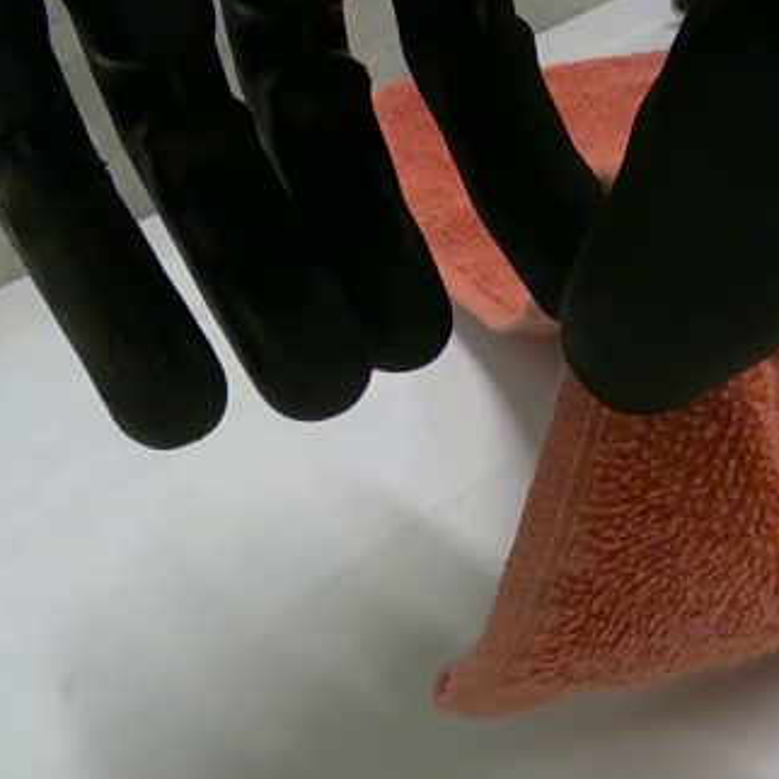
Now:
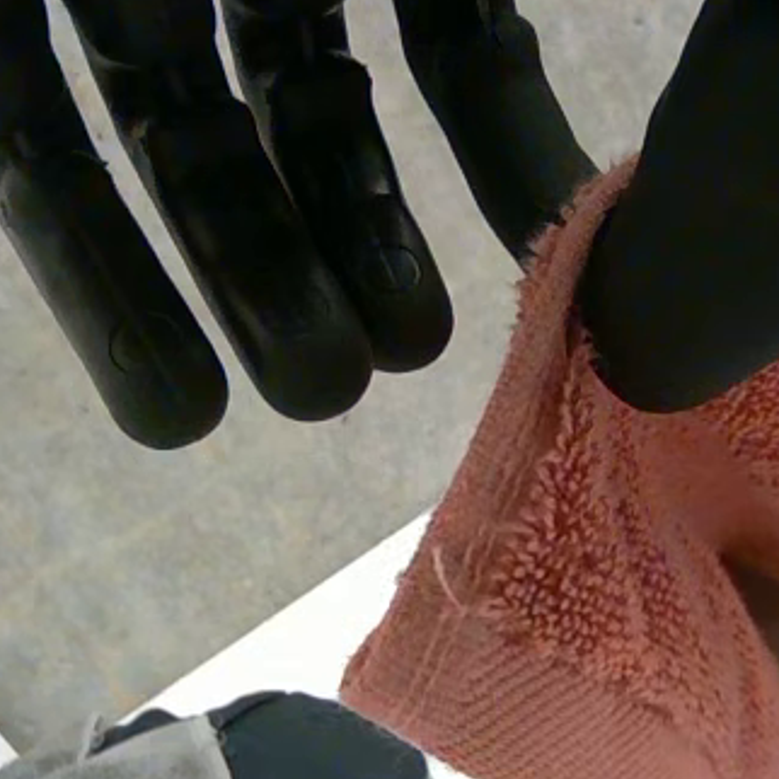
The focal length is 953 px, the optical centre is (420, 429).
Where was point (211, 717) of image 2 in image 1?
out of view
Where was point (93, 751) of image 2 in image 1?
out of view
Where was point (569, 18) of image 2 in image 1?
out of view
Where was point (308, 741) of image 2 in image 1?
out of view
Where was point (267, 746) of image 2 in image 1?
out of view
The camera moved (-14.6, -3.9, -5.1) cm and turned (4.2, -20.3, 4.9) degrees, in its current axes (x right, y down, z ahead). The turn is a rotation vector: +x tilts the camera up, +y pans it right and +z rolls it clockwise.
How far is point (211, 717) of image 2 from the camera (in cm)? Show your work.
Match in image 1: out of view, so can't triangulate
Depth ≈ 44.6 cm
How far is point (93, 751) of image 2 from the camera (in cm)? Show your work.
Match in image 1: out of view, so can't triangulate
Depth ≈ 39.7 cm
